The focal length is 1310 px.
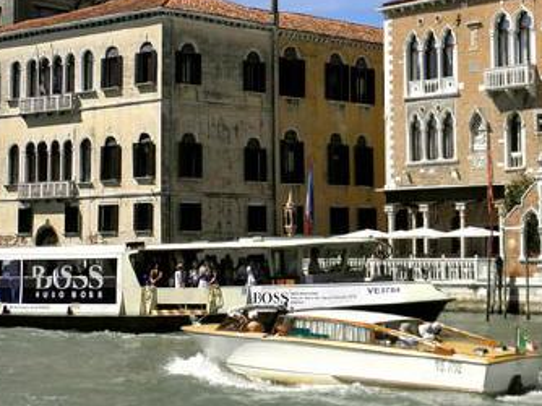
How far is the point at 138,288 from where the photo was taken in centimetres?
3160

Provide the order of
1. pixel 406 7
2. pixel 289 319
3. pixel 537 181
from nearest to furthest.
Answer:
1. pixel 289 319
2. pixel 537 181
3. pixel 406 7

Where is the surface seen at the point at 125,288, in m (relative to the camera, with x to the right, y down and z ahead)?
(-3.49, 2.04, 31.64)

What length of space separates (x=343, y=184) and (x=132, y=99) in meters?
8.10

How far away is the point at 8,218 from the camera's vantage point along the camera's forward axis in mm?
43784

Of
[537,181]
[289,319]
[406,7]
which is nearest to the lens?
[289,319]

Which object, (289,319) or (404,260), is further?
(404,260)

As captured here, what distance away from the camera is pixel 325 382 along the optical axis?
19618 mm

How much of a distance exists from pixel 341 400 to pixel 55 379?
571 cm

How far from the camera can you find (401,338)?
18886 mm

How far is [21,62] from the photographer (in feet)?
145

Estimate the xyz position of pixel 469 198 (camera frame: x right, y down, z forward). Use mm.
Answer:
(5709, -115, 37384)

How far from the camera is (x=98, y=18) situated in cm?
4149

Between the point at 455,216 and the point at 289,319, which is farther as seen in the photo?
the point at 455,216

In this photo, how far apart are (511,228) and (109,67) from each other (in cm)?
1461

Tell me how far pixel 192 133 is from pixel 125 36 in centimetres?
378

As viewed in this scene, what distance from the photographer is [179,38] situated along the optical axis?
40368 millimetres

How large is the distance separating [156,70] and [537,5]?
11754 millimetres

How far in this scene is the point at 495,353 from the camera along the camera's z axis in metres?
17.9

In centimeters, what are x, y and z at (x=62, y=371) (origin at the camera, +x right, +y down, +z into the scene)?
(-362, 292, 2296)

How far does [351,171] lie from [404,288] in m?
17.0

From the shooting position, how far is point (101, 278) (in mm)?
32028

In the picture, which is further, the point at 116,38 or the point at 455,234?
the point at 116,38
